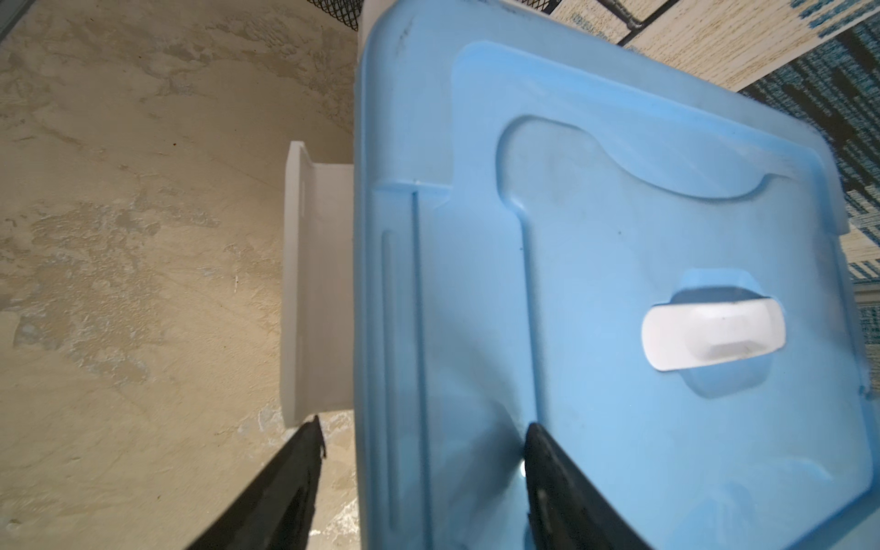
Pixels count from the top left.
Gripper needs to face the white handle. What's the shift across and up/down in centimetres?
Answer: 11.6 cm to the right; 0.4 cm up
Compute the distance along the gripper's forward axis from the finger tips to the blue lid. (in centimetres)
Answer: about 5.7 cm
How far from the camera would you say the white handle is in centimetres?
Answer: about 13.0 cm
